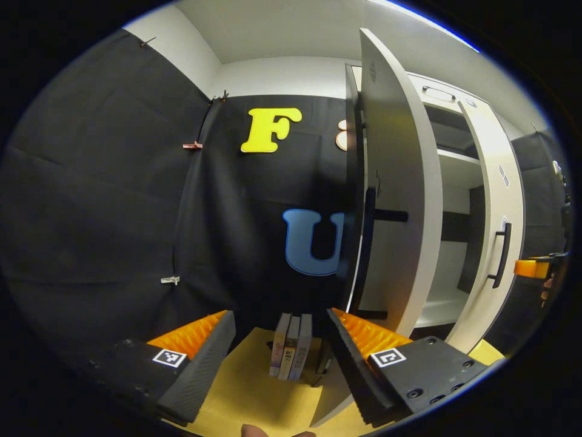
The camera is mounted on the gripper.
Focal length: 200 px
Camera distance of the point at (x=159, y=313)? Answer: 25.5 inches
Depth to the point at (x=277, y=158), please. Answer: 36.2 inches
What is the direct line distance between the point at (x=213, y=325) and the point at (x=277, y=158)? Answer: 36.1 inches
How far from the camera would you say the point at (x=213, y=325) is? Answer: 4.2 inches
